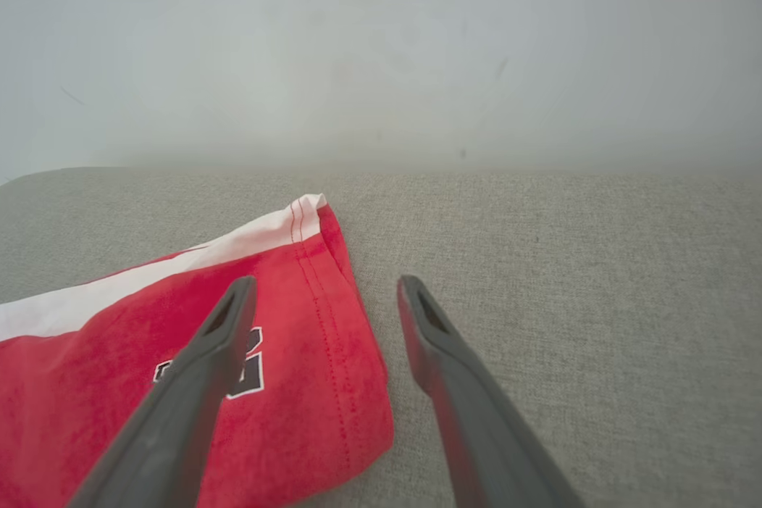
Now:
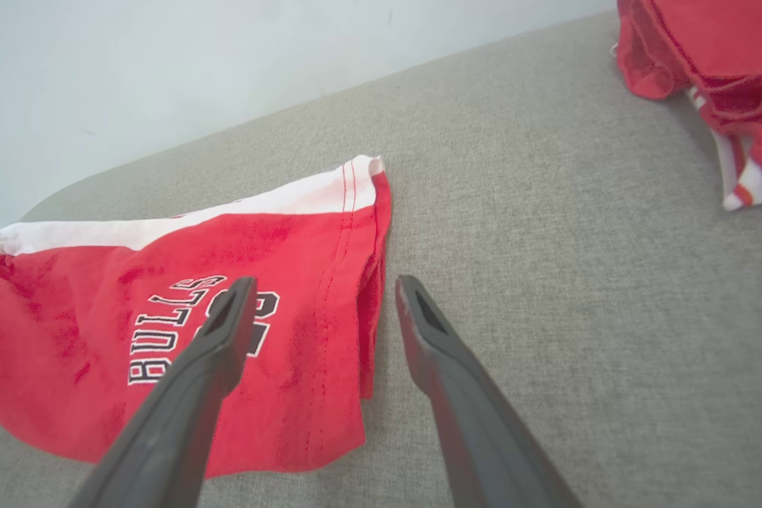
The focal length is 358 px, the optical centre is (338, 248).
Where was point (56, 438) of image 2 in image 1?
out of view
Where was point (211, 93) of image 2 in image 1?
[217, 84]
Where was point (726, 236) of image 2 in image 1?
out of view
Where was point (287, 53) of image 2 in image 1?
[334, 67]
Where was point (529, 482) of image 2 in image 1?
on the gripper
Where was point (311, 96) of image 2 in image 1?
[348, 128]
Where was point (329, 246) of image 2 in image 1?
moved
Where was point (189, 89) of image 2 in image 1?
[188, 71]
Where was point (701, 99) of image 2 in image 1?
out of view
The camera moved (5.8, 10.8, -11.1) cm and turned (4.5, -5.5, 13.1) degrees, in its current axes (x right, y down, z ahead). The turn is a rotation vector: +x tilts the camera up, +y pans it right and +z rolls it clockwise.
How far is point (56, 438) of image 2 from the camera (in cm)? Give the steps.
In image 1: out of view, so can't triangulate
Estimated depth ≈ 15.8 cm
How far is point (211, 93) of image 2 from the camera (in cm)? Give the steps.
In image 1: (217, 84)
Lens distortion: small
Corrected for the turn = (217, 84) rotated by (-4.5, 5.5, -13.1) degrees = (228, 147)
Shift in y = 147 - 93 = 54 px
Pixels from centre = 147 - 248 = -101 px
Depth = (focal length · move down - pixels from centre · move ahead) / shift = (358 · 10.8 - (-101) · (-11.1)) / 54 = (3866.4 - 1121.1) / 54 = 2745.3 / 54 = 50.8 cm
